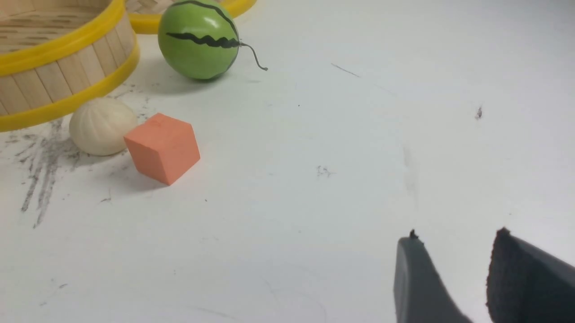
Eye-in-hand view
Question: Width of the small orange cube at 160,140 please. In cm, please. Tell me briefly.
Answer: The small orange cube at 160,140 is roughly 5.3 cm across.

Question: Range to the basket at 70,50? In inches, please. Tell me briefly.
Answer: The basket at 70,50 sits 14.2 in from the camera.

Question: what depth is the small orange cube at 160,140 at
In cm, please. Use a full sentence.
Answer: From where the picture was taken, the small orange cube at 160,140 is about 29.4 cm away.

